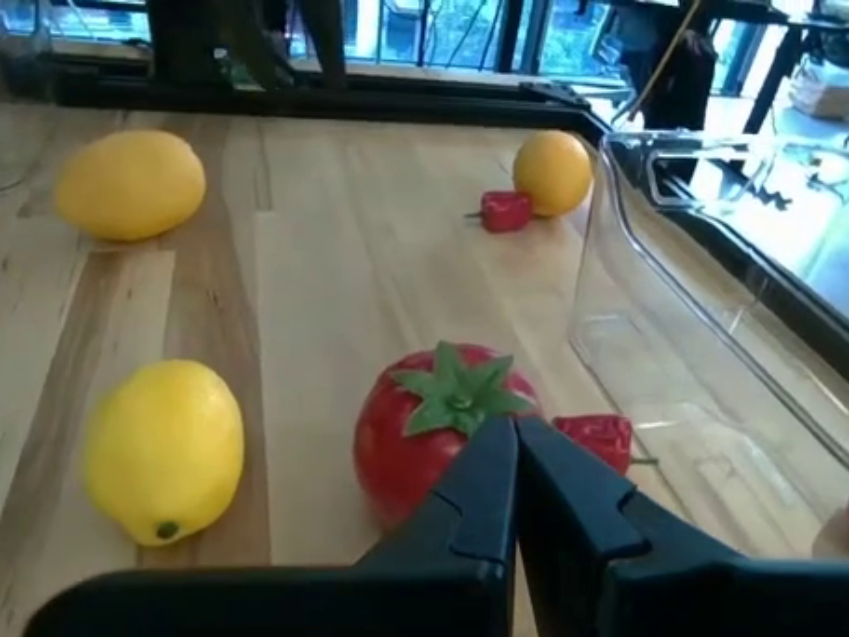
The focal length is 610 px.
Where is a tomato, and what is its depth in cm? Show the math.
Position in the image: (451, 384)
Edges: (358, 473), (505, 356)
Span in pixels = √((505 - 358)² + (473 - 356)²) = 188 px
Actual span ≈ 6.4 cm
Distance from the camera = focal length · actual span / span in pixels = 610 · 6.4 / 188 = 20.8 cm
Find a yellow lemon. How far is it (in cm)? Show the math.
Position in the image: (129, 192)
Edges: (130, 131), (130, 241)
Span in pixels = 241 - 131 = 110 px
Actual span ≈ 5.9 cm
Distance from the camera = focal length · actual span / span in pixels = 610 · 5.9 / 110 = 32.7 cm
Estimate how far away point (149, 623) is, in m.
0.035
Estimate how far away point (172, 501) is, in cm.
18.9
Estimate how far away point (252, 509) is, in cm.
22.5
